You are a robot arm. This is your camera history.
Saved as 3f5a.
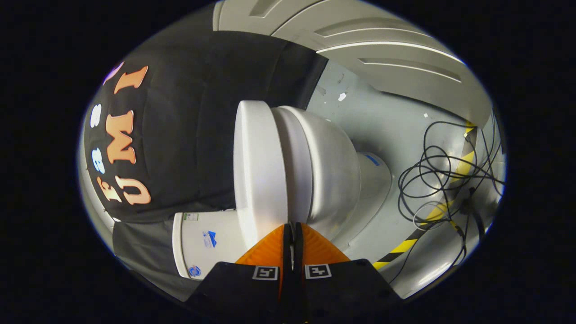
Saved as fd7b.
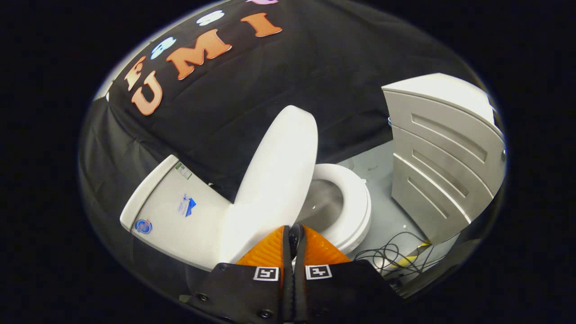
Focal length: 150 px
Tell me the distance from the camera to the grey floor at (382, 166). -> 33.8 inches.
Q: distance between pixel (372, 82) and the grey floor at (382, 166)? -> 28.5 inches.
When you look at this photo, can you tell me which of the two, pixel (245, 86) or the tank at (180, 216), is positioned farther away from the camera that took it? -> Pixel (245, 86).
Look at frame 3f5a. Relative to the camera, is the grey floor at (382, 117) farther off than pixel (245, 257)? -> Yes.
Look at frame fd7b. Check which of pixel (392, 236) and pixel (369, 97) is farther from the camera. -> Pixel (369, 97).
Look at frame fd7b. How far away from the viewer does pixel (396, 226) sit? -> 19.2 inches.
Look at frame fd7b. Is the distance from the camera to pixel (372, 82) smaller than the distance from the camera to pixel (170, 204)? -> No.
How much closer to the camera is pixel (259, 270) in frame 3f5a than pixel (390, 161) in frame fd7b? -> 30.8 inches.
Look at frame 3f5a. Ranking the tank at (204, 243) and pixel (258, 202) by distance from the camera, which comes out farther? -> The tank at (204, 243).
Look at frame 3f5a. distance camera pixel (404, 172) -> 14.3 inches.
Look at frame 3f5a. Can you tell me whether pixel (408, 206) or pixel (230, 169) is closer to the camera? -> Pixel (408, 206).
